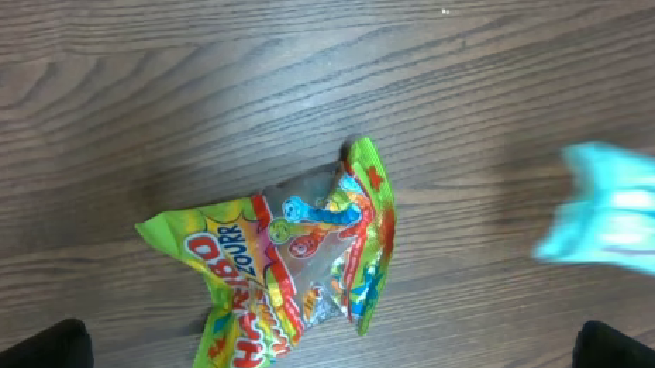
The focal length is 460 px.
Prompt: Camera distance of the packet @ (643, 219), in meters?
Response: 0.271 meters.

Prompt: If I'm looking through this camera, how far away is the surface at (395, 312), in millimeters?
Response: 362 millimeters.

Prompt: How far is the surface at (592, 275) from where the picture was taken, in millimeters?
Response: 394 millimeters.

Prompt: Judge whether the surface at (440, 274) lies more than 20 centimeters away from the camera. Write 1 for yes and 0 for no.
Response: 1

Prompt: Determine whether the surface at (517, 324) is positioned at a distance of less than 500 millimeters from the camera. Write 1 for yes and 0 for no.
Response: 1

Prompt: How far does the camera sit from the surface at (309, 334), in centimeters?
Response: 35.0 centimeters.

